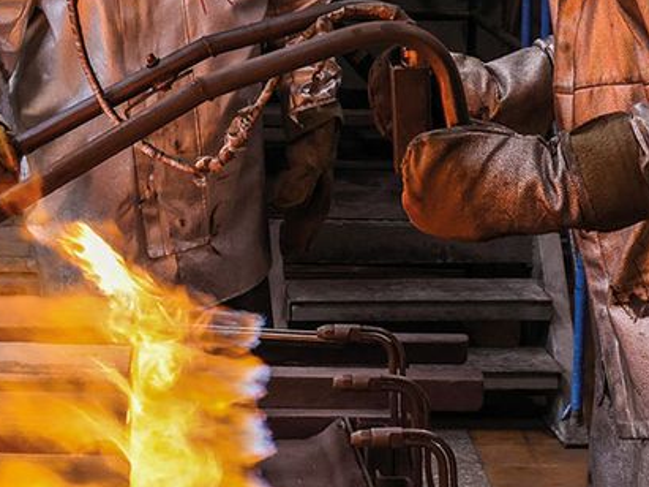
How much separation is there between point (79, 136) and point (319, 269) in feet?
6.31

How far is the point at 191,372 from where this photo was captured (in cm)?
251

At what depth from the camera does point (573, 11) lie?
8.46 ft

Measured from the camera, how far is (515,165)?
2.31 m

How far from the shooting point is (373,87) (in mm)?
2388

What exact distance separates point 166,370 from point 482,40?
4.43m

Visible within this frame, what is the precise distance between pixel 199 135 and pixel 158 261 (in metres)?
0.26

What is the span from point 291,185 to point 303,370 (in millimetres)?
1039

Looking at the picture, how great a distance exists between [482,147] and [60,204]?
139 centimetres

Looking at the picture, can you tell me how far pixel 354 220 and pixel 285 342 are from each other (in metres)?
2.65

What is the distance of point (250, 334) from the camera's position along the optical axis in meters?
2.64

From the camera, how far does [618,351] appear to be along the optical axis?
2652 mm

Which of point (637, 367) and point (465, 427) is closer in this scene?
point (637, 367)

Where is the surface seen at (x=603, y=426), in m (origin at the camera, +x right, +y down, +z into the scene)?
(0.41, 0.27, 2.75)

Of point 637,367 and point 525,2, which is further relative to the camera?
point 525,2

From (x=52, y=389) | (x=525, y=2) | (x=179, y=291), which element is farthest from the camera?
(x=525, y=2)

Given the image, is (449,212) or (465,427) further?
(465,427)

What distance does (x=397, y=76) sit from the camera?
2273 mm

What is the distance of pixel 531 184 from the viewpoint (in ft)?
7.56

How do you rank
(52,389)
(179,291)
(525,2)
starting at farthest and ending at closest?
(525,2), (179,291), (52,389)

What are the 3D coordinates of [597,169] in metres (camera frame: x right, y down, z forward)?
(0.34, -0.09, 2.32)

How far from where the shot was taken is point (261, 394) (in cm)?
249

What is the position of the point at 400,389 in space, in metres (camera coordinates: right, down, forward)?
(0.10, 0.20, 2.46)
